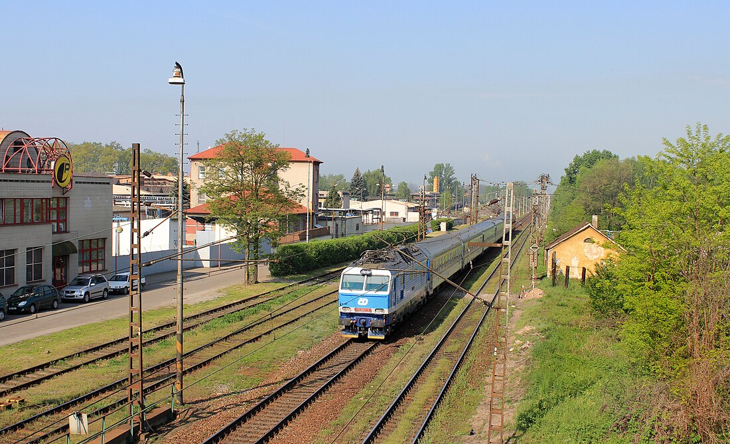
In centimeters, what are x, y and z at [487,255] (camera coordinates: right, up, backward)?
(1219, -337, -5944)

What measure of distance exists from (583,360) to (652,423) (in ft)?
18.6

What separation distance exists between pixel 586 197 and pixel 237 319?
187 feet

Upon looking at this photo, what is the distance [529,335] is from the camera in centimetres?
2538

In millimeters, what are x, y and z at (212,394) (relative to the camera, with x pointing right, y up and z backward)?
(-4626, -5241, -18141)

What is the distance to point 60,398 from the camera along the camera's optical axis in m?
17.0

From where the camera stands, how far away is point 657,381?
15.6 m

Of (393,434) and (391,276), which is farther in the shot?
(391,276)

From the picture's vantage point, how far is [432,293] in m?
32.8

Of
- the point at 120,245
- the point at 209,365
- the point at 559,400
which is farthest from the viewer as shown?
the point at 120,245

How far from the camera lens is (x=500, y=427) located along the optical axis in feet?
50.1

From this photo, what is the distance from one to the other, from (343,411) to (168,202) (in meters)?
56.0

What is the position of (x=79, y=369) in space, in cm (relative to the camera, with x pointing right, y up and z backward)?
(-954, -492, -1995)

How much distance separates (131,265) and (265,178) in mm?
23931

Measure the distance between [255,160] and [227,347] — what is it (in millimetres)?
16899

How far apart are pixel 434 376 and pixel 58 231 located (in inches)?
1006

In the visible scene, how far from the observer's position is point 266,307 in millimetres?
30953

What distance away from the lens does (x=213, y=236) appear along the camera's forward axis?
5162 cm

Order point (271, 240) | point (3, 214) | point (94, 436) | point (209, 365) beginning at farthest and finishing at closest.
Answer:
point (271, 240), point (3, 214), point (209, 365), point (94, 436)

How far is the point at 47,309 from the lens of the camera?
2966 centimetres

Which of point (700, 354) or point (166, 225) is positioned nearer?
point (700, 354)

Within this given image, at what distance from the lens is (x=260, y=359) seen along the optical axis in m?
21.8

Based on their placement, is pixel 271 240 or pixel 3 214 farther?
pixel 271 240
